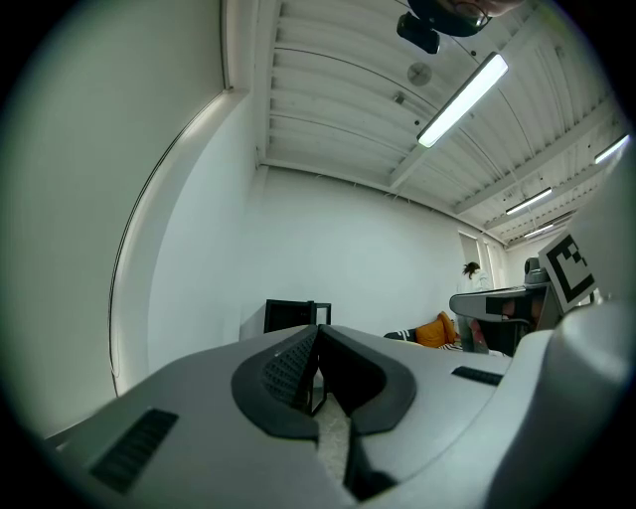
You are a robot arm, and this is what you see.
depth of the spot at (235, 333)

around 130 cm

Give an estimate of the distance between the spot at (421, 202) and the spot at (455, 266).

around 145 cm

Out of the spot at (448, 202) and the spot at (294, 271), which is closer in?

the spot at (294, 271)

